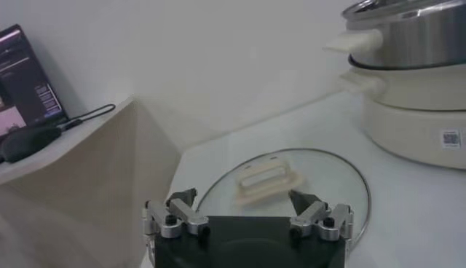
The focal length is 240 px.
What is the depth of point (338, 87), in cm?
63.9
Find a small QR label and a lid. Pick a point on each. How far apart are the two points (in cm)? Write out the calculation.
Small QR label: pixel (450, 136), depth ≈ 28.3 cm
Lid: pixel (311, 170), depth ≈ 41.6 cm
Difference across the image ≈ 13.8 cm
Depth difference = 41.6 - 28.3 = 13.3 cm
Distance = sqrt(difference across the image^2 + depth difference^2) = sqrt(13.8^2 + 13.3^2) = 19.2 cm
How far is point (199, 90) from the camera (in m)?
0.64
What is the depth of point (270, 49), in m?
0.60
